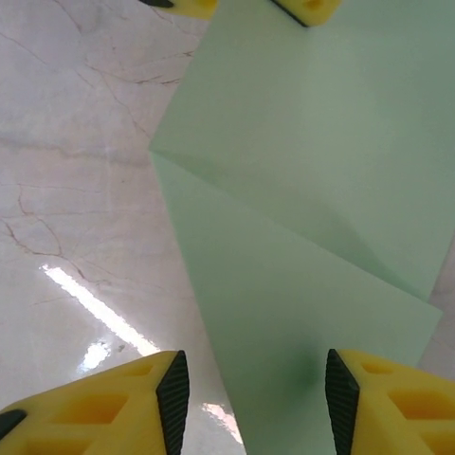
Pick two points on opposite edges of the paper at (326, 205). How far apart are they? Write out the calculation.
Actual size ≈ 10.1 cm
Endpoints: (150, 148), (449, 245)
Size in pixels = √((449 − 150)² + (245 − 148)²) = 314 px
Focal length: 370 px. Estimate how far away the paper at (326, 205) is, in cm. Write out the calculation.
Distance from the camera = focal length × actual size / size in pixels = 370 × 10.1 / 314 = 11.9 cm
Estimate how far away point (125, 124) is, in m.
0.125
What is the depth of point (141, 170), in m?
0.124
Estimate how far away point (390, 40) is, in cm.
11.8
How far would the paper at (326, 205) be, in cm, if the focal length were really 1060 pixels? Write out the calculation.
Distance from the camera = focal length × actual size / size in pixels = 1060 × 10.1 / 314 = 34.1 cm
